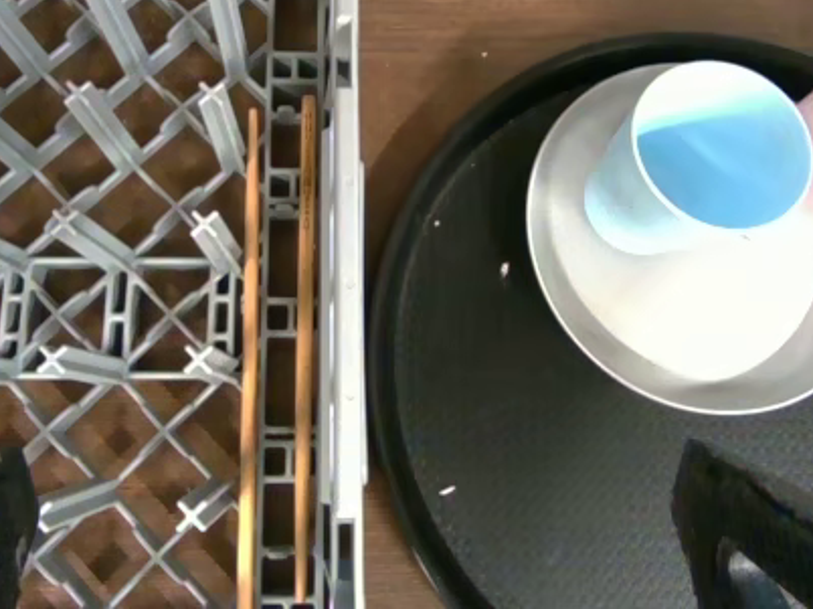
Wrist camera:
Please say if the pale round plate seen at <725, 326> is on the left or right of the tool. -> right
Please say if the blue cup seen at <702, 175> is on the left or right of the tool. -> right
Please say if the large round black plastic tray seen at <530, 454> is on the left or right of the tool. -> right
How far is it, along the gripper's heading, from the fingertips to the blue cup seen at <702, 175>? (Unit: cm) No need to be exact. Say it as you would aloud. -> twenty-two centimetres
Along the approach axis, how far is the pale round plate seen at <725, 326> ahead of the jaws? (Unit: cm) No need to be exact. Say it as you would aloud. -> twenty-two centimetres
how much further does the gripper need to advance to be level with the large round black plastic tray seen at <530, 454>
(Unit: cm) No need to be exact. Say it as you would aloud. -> seventeen centimetres
